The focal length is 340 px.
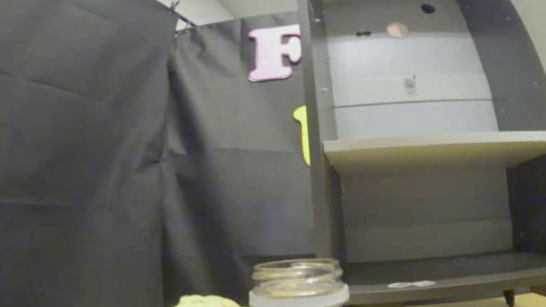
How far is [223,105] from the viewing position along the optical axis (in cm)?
130.7

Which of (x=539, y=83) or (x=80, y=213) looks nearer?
(x=539, y=83)

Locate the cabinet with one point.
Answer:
[436, 130]

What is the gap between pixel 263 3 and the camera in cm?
283.6

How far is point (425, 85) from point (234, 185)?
725 mm

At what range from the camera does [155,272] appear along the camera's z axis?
3.585 feet

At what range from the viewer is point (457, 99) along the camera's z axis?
2.289 ft

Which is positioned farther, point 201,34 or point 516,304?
point 201,34

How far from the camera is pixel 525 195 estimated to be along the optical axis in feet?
1.664

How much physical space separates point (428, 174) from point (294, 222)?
53.4cm

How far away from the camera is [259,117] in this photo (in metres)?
1.249

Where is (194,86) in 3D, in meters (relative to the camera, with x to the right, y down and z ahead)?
(-0.333, -0.329, 1.383)

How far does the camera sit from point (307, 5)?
21.57 inches

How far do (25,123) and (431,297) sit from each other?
1.091 metres

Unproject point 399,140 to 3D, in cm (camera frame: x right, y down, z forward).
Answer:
(16.4, -2.4, 42.0)

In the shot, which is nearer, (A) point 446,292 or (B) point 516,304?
(A) point 446,292

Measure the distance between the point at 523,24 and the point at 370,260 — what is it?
61.8 cm

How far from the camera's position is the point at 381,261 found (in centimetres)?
63.6
